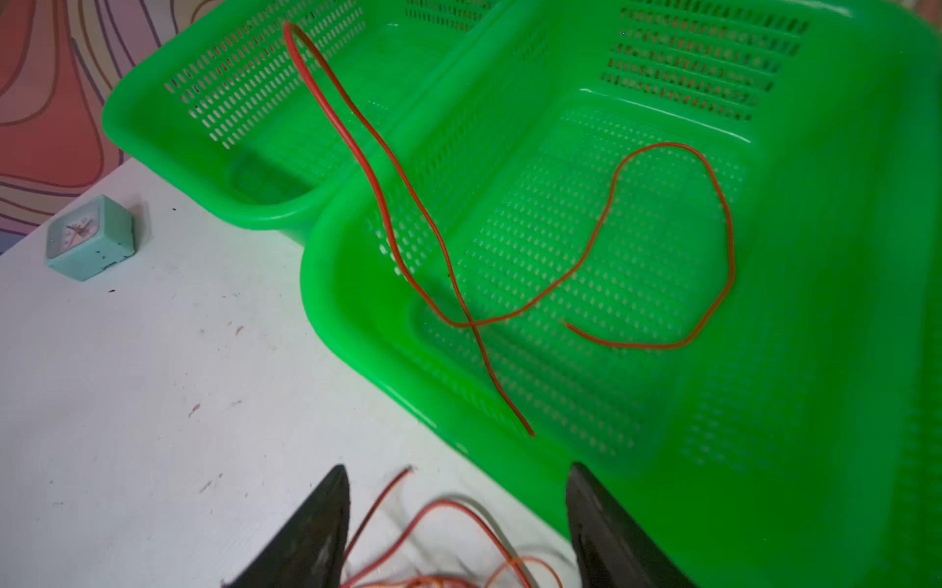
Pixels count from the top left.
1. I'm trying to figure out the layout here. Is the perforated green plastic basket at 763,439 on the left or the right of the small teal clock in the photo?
Right.
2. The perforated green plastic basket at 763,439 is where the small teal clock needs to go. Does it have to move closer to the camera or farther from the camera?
Closer.
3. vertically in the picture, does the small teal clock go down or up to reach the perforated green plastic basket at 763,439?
Down.
